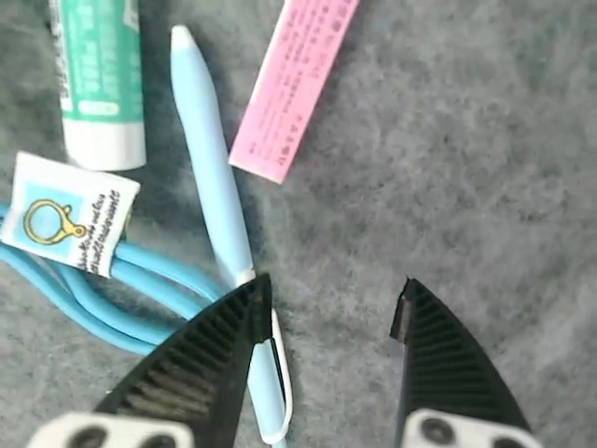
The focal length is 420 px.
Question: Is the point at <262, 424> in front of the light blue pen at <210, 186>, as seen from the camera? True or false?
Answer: false

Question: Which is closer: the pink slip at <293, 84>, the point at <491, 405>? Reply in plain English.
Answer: Of the pink slip at <293, 84> and the point at <491, 405>, the one in front from the camera's view is the point at <491, 405>.

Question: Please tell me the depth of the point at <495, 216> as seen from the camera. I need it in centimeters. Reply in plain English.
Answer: The range from the camera to the point at <495, 216> is 13.2cm.

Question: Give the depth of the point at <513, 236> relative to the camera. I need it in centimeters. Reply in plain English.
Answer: The distance between the lens and the point at <513, 236> is 13.4cm.

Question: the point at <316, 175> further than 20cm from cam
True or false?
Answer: false

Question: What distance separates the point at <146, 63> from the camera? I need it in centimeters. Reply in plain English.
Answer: Looking through the camera, the point at <146, 63> is about 11.8cm away.

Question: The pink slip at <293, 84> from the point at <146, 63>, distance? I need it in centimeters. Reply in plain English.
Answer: The segment joining the pink slip at <293, 84> and the point at <146, 63> has a length of 4.5cm.

